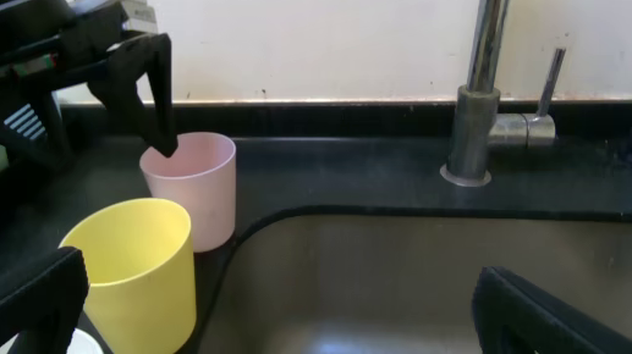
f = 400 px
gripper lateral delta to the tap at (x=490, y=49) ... 0.175 m to the right
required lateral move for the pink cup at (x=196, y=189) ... Left
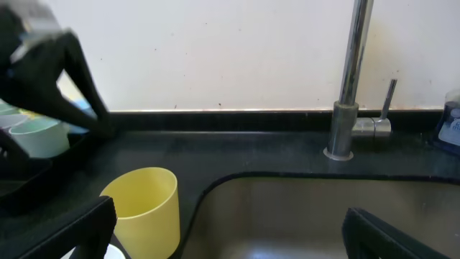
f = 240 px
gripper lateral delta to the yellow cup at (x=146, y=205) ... 0.097 m to the left
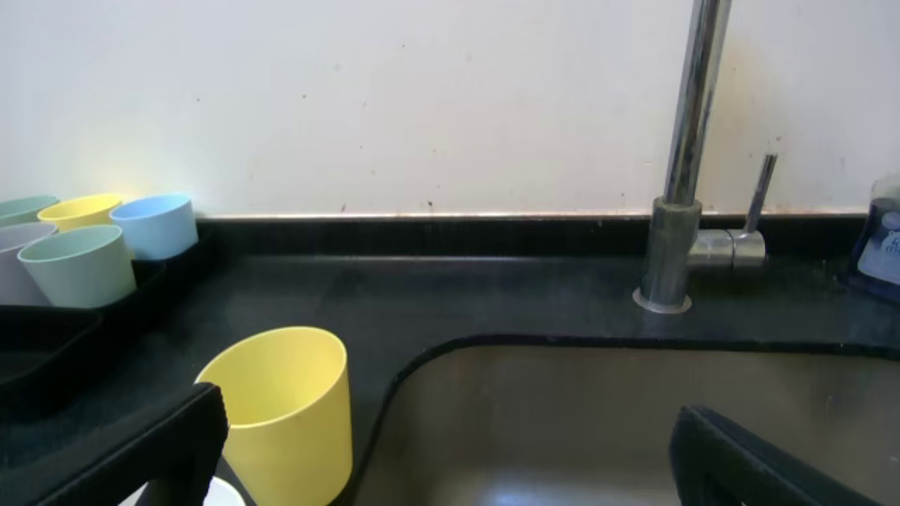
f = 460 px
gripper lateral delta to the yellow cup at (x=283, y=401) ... 0.099 m to the left
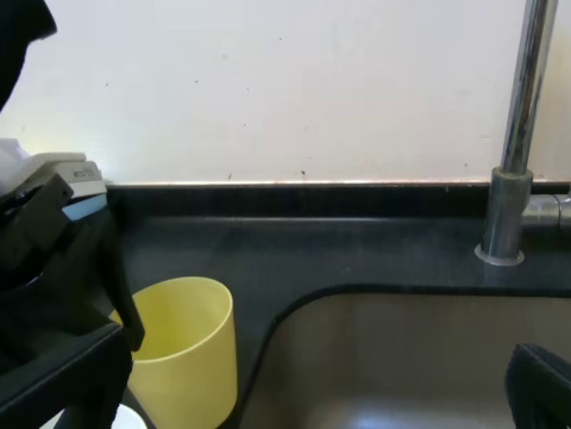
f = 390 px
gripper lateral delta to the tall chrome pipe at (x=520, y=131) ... 0.172 m to the right
